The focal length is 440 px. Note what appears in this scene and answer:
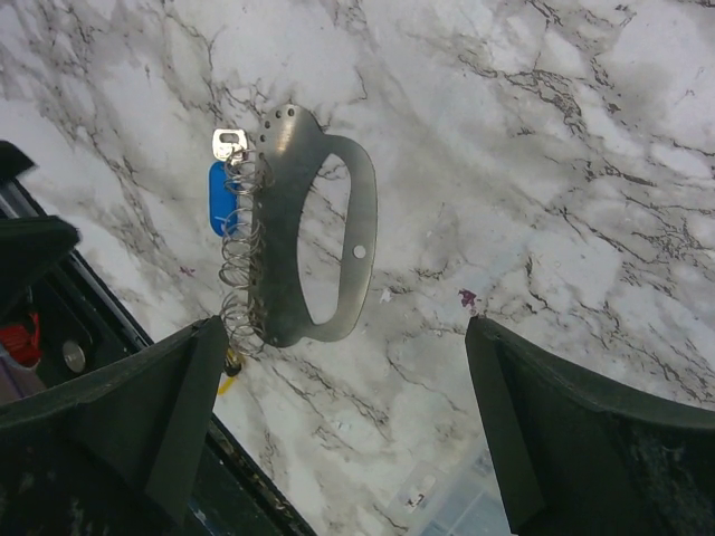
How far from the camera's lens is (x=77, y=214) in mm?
354

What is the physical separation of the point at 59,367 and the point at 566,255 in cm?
43.8

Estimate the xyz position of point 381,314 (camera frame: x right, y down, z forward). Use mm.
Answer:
(12, 25, 254)

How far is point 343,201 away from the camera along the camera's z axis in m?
0.250

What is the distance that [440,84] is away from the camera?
0.214 meters

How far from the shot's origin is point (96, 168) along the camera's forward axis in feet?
1.091

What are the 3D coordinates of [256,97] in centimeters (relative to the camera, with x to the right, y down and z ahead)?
(-6.2, -10.3, 26.0)

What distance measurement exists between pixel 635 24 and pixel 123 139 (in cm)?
31.5

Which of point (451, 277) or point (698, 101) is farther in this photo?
point (451, 277)

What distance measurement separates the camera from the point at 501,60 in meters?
0.201

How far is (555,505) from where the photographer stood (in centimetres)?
8.0

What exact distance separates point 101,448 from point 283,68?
0.225m

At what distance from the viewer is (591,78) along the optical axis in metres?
0.187

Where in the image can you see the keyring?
[307,240]

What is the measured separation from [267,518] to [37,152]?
352 millimetres

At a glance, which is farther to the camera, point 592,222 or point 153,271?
point 153,271

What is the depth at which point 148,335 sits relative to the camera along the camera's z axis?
35.0 centimetres

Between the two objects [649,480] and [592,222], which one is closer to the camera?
[649,480]
